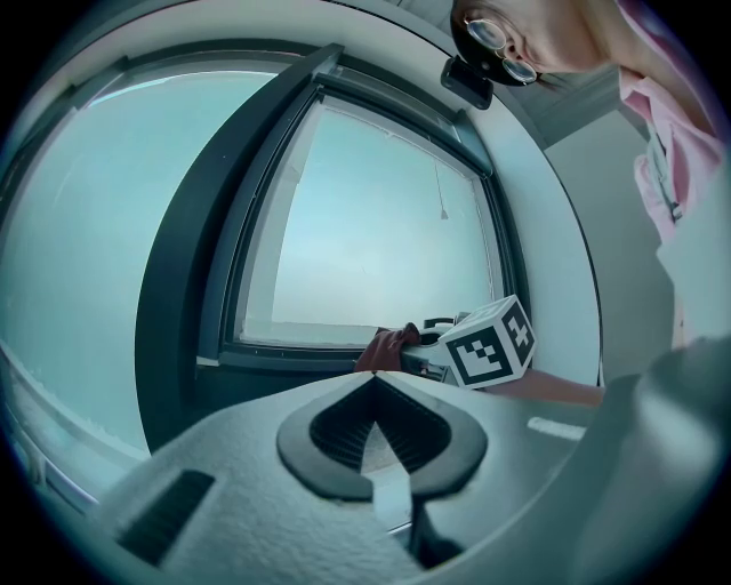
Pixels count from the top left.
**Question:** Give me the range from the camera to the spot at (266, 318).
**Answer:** Roughly 28.2 cm.

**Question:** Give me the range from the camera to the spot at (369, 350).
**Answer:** Roughly 24.6 cm.

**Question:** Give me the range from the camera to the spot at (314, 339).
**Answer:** Roughly 31.1 cm.

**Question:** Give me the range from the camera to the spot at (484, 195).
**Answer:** Roughly 64.2 cm.

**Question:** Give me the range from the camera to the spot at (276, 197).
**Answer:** Roughly 31.8 cm.

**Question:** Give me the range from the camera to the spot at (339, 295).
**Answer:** Roughly 34.7 cm.

